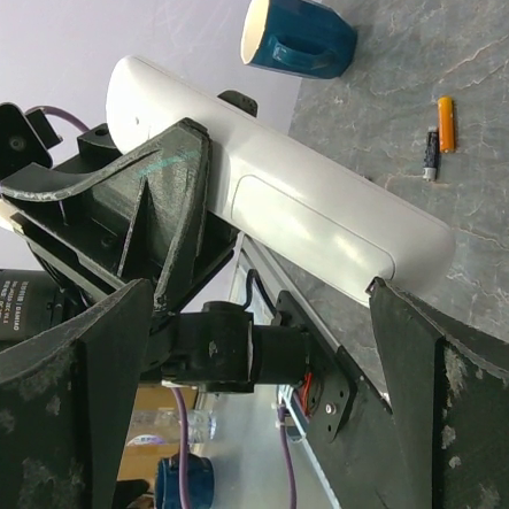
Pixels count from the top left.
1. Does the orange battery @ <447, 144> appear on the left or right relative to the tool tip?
Right.
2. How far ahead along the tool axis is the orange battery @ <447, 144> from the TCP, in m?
About 0.182 meters.
